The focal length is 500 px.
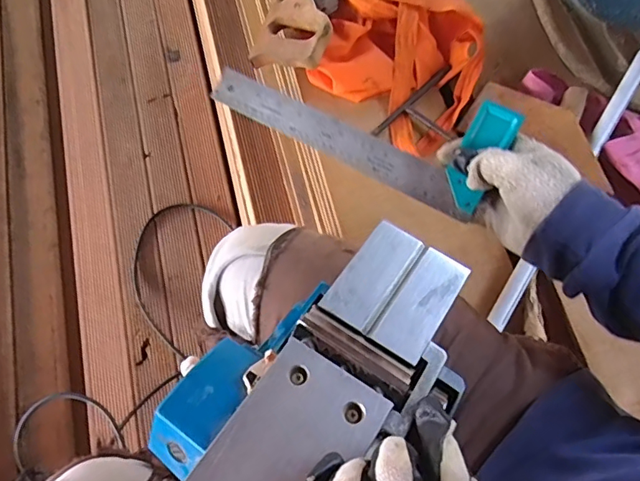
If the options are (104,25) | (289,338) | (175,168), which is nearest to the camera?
(289,338)

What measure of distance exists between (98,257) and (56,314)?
11.4cm

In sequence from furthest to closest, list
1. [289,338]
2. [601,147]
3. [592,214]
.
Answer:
[601,147] > [592,214] > [289,338]

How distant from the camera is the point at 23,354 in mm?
811

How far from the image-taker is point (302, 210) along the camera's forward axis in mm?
714

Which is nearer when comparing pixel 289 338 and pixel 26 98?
pixel 289 338

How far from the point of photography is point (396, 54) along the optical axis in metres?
0.65

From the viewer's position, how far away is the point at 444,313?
1.118 feet

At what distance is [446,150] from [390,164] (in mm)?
54

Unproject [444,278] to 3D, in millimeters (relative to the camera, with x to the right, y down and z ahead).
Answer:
(89, 27, 356)

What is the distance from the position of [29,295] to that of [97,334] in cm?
14.7

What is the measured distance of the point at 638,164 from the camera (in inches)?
23.18

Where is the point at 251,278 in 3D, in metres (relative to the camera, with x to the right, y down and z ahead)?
(-0.059, 0.032, 0.430)

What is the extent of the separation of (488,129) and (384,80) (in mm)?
224

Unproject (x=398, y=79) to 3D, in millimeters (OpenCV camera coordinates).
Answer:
(103, -211, 655)

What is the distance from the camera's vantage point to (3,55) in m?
1.03

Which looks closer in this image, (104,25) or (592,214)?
(592,214)

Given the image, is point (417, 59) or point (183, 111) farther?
point (183, 111)

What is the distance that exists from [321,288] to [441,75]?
0.45 metres

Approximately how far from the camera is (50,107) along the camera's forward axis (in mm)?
986

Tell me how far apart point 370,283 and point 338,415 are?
0.09 metres

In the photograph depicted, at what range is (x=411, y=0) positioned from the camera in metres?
0.66

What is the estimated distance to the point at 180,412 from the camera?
30.0cm
